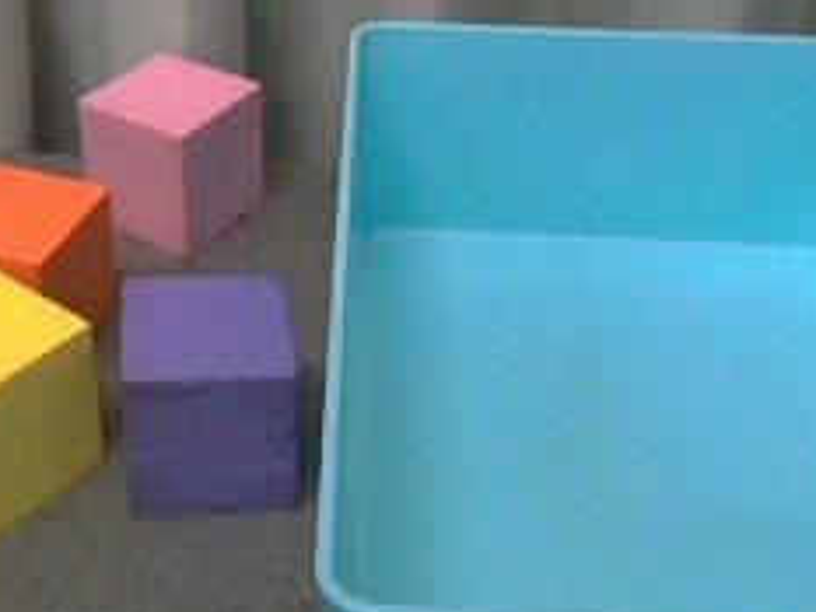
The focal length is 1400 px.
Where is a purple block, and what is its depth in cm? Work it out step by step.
Position in the image: (211, 368)
Edges: (211, 278), (211, 512)
Span in the image = 512 - 278 = 234 px
Real span ≈ 8.1 cm
Depth = focal length × real span / span in the image = 1400 × 8.1 / 234 = 48.5 cm
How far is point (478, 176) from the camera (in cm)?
63.2
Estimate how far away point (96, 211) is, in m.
0.547
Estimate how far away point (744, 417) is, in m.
0.525
